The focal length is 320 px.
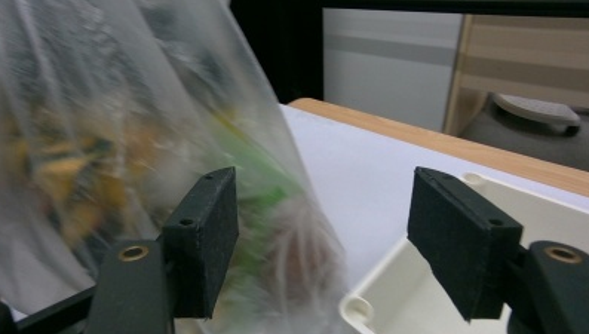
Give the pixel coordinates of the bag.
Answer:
[109,140]

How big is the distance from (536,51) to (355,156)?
3.625 ft

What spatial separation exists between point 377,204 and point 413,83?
125.3 centimetres

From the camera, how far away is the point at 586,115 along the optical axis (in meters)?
1.62

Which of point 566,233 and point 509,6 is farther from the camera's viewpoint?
point 509,6

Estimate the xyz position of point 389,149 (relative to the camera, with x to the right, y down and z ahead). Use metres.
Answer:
(0.144, -0.027, 0.488)

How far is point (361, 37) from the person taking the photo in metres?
1.53

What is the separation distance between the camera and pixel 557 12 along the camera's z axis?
2.887ft

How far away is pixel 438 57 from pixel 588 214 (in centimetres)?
126.9

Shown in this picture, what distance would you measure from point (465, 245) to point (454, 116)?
62.05 inches

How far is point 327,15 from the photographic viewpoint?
1.59m

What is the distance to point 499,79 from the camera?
4.190ft

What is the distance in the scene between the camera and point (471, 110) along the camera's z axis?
1666 mm

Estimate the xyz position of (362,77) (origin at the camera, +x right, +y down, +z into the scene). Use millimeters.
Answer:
(347, -452, 1635)

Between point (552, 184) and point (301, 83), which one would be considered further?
point (301, 83)

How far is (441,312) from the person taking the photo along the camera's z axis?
26.5 centimetres

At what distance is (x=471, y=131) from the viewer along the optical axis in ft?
5.42

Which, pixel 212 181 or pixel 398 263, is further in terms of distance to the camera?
pixel 398 263
